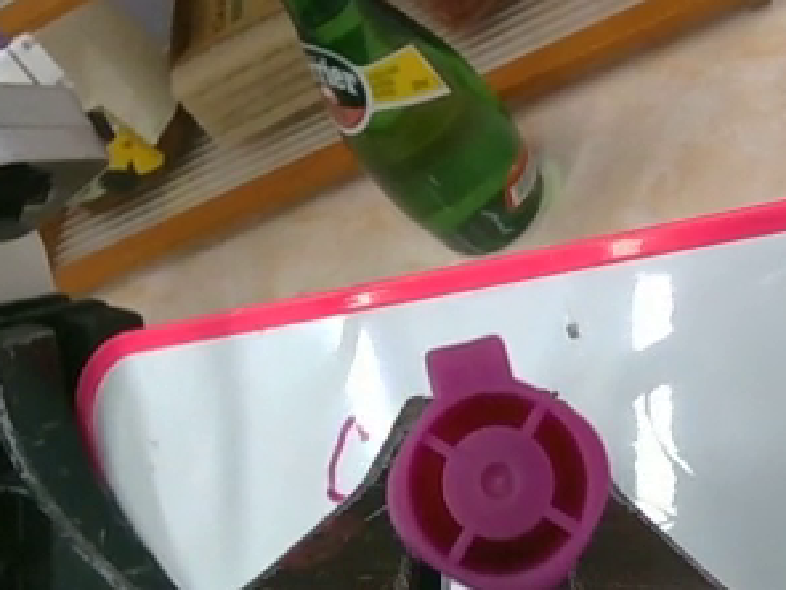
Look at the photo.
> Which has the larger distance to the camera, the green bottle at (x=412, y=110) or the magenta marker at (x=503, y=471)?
The green bottle
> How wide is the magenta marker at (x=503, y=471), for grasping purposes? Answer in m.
0.015 metres
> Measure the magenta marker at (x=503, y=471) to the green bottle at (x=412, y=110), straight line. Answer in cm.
36.8 centimetres
